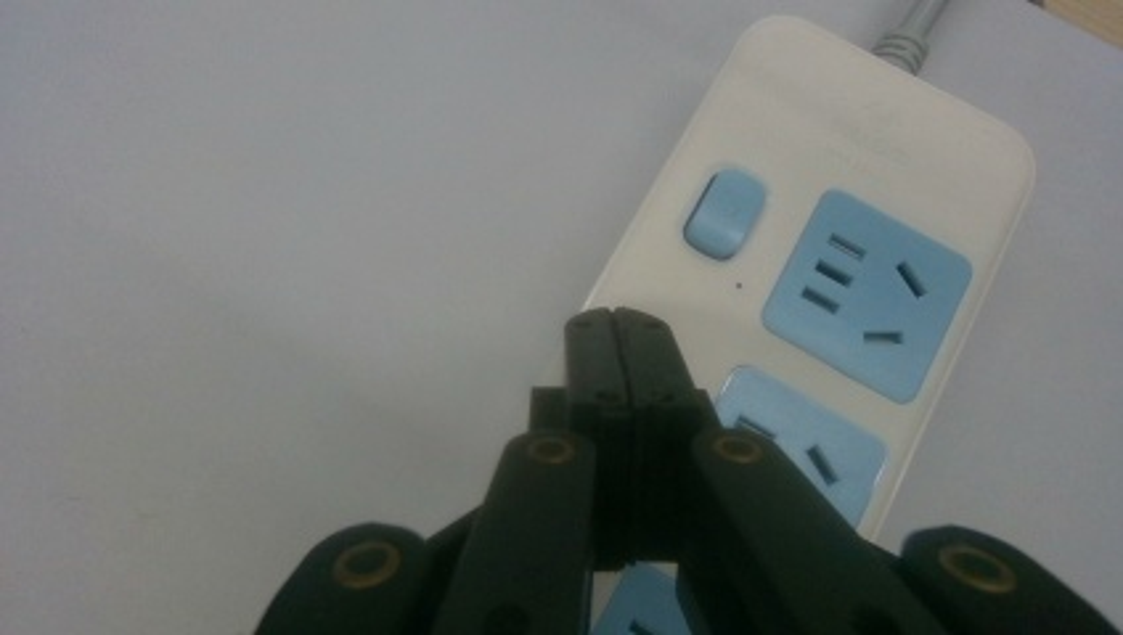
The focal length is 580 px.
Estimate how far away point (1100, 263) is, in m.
0.15
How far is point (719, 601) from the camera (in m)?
0.06
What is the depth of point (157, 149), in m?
0.15
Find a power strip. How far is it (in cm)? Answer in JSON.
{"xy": [809, 252], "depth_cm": 11.8}
